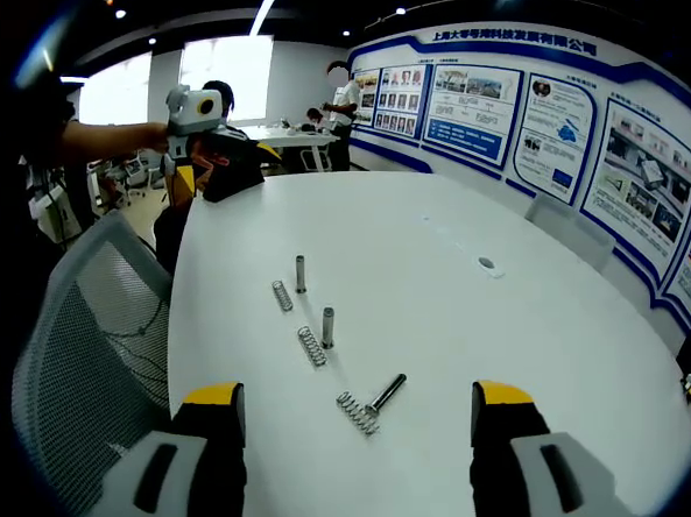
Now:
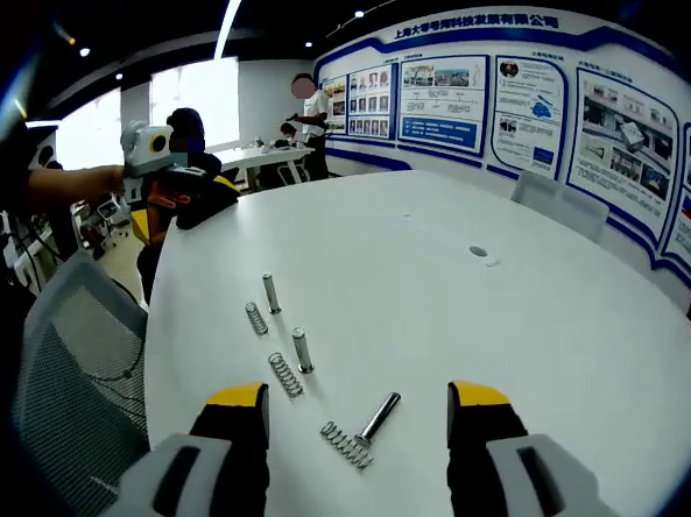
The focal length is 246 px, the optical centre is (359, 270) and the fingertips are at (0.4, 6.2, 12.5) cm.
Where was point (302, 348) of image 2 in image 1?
[328, 326]
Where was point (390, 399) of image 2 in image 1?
[398, 379]
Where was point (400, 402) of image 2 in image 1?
[405, 382]
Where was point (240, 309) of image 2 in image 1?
[267, 285]
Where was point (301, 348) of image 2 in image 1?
[327, 326]
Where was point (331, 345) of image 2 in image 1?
[352, 326]
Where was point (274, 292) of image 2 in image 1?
[303, 273]
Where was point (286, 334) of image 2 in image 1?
[311, 313]
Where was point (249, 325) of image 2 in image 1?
[276, 301]
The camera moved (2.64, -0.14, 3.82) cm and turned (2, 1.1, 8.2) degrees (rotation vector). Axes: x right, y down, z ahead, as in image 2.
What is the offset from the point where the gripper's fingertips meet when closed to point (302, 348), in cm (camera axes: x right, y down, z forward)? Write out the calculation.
Same point in image 1: (328, 326)
Lens distortion: too large to triangulate
Depth by eye ~ 21.4 cm
Right of the camera ~ -5.3 cm
Down from the camera ~ 7.2 cm
From the fingertips = (right, down, depth) - fingertips = (-5.3, 7.2, 21.4) - (0.4, 6.2, 12.5) = (-5.7, 1.0, 8.9) cm
Would the fingertips close on that exact spot? no
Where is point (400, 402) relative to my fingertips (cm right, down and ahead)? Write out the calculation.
Same point in image 1: (405, 382)
Lens distortion: too large to triangulate
Depth by eye ~ 20.7 cm
Right of the camera ~ 3.9 cm
Down from the camera ~ 12.5 cm
From the fingertips = (right, down, depth) - fingertips = (3.9, 12.5, 20.7) - (0.4, 6.2, 12.5) = (3.5, 6.3, 8.2) cm
Would the fingertips close on that exact spot? no
